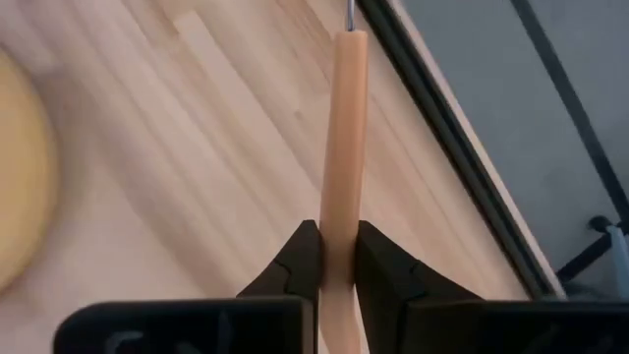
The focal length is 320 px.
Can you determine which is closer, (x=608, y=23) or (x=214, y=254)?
(x=214, y=254)

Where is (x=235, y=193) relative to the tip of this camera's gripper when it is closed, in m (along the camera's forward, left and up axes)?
(0.194, 0.085, 0.004)

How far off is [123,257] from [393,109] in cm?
29.7

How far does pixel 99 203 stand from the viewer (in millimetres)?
281

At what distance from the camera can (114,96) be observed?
0.917 ft

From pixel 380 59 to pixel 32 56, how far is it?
314mm

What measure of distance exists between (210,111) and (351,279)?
245mm

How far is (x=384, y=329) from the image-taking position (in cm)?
7.3

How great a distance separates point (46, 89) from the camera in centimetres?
26.9

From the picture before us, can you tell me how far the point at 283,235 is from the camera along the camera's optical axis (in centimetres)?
31.3

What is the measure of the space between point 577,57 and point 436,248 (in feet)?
3.633

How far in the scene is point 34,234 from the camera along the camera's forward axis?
10.28 inches

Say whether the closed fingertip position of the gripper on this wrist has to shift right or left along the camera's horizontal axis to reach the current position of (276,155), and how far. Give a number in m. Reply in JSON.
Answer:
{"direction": "left", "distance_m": 0.046}

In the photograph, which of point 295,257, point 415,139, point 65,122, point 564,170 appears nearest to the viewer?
point 295,257

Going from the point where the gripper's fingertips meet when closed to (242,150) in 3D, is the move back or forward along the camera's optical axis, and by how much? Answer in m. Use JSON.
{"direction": "forward", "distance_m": 0.193}

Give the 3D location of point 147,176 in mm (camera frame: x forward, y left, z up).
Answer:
(288, 150, 2)

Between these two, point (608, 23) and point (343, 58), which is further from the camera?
point (608, 23)

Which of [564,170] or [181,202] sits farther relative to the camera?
[564,170]

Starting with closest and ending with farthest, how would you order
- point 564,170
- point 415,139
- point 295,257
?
point 295,257 < point 415,139 < point 564,170

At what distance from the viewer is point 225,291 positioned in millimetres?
304

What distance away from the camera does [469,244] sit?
0.354 metres

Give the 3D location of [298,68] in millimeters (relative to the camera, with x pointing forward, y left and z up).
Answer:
(310, 15, 107)

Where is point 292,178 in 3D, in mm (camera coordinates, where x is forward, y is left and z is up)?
(313, 20, 0)

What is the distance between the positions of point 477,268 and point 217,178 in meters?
0.299

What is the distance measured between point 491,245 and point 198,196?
32.4 cm

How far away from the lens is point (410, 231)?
1.114ft

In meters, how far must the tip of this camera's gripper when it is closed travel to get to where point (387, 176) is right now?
0.234
